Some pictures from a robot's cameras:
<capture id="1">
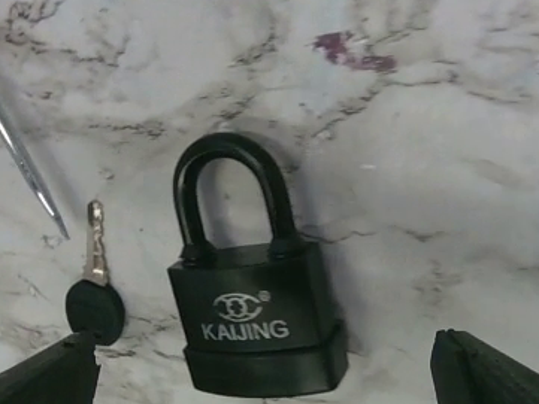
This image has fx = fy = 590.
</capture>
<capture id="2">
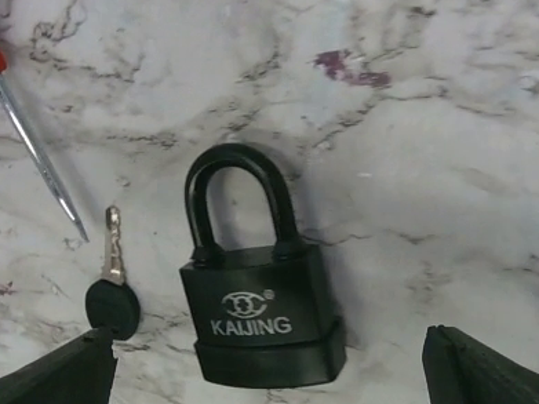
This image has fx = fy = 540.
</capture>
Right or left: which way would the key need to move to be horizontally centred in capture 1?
Right
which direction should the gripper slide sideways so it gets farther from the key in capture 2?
Right
